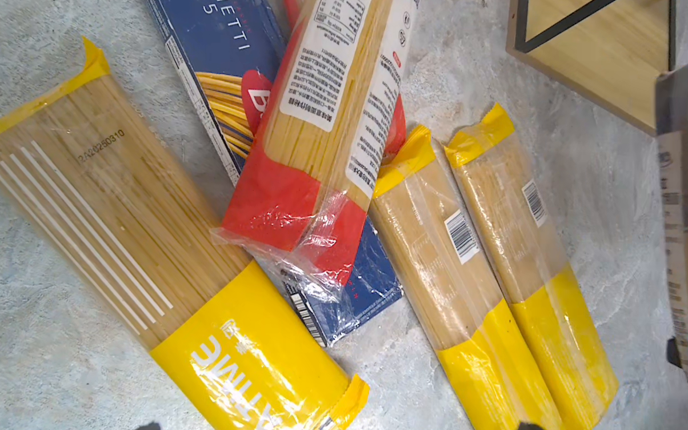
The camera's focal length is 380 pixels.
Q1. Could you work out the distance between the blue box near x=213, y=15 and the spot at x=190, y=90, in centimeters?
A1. 4.5 cm

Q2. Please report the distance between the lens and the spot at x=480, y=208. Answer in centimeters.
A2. 34.5 cm

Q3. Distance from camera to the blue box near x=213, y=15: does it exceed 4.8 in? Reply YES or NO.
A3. YES

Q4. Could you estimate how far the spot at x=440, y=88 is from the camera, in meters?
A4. 0.358 m

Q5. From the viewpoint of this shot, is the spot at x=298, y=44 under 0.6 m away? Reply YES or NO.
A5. YES

